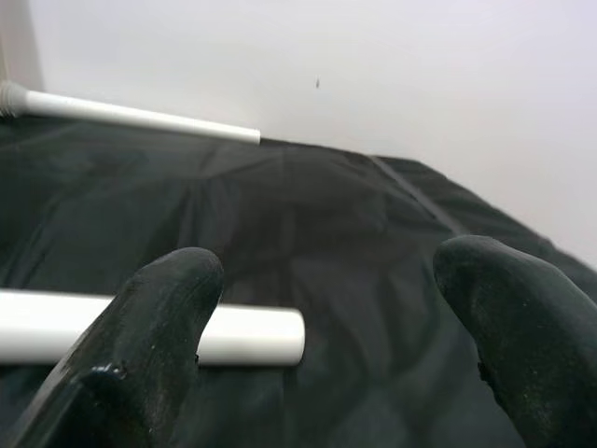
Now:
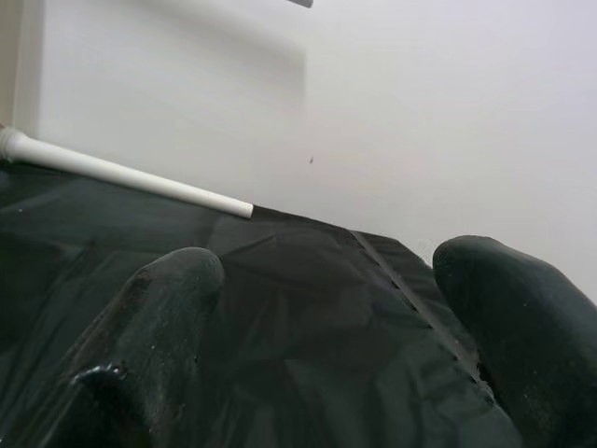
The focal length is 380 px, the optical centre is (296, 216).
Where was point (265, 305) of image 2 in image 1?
[270, 216]
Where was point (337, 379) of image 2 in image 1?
[346, 275]
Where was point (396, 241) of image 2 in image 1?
[416, 161]
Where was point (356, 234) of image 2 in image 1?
[372, 157]
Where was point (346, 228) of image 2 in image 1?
[361, 152]
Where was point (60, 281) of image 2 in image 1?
[55, 203]
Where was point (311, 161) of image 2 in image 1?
[317, 86]
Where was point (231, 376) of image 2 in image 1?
[233, 275]
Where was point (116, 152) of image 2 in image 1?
[114, 96]
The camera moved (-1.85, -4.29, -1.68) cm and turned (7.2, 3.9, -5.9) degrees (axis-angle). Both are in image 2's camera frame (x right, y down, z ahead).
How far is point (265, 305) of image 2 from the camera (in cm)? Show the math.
Same point in image 1: (270, 216)
Lens distortion: small
With the camera's turn undone = (270, 216) rotated by (-7.2, -3.9, 5.9) degrees = (241, 260)
Disparity in y = 260 − 305 = -45 px
Pixels from centre = 260 − 216 = 44 px
Depth = (focal length × move down − pixels from centre × move ahead) / disparity = (380 × (-4.29) − 44 × (-1.68)) / (-45) = (-1630.2 − (-73.92)) / (-45) = -1556.28 / (-45) = 34.6 cm
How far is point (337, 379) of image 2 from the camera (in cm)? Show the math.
Same point in image 1: (346, 275)
Lens distortion: small
With the camera's turn undone = (346, 275) rotated by (-7.2, -3.9, 5.9) degrees = (312, 328)
Disparity in y = 328 − 379 = -51 px
Pixels from centre = 328 − 216 = 112 px
Depth = (focal length × move down − pixels from centre × move ahead) / disparity = (380 × (-4.29) − 112 × (-1.68)) / (-51) = (-1630.2 − (-188.16)) / (-51) = -1442.04 / (-51) = 28.3 cm
